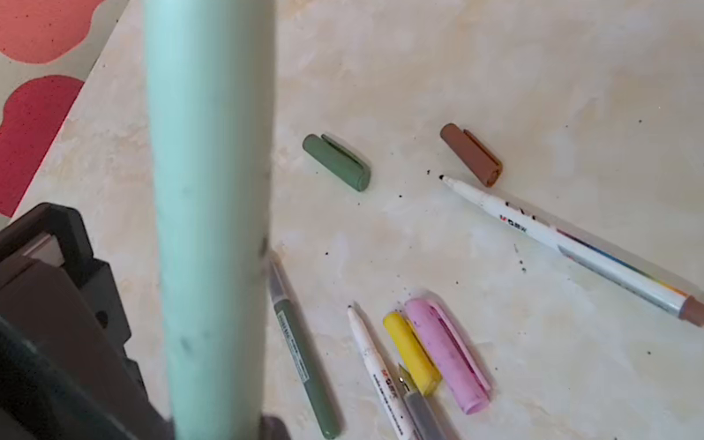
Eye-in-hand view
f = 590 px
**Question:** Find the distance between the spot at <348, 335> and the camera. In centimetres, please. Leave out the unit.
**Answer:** 37.7

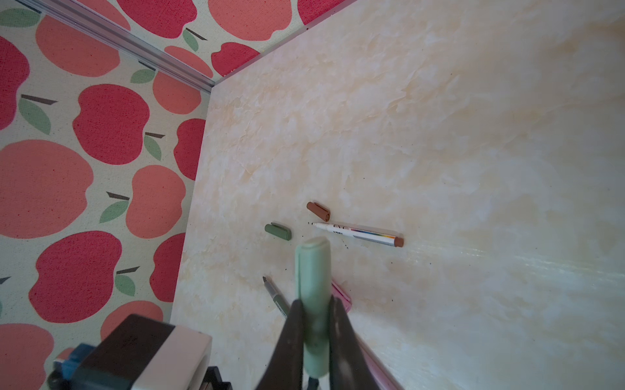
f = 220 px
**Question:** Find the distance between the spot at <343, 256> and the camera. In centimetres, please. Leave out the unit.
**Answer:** 28.8

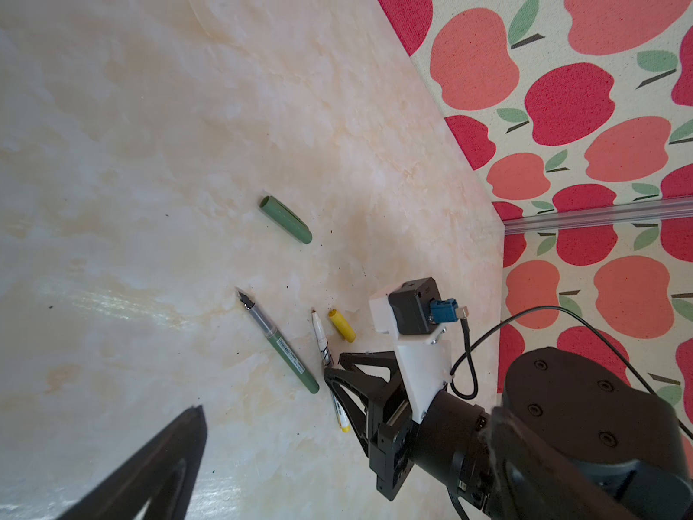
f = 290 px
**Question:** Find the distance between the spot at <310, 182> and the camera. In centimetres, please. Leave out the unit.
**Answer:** 30.2

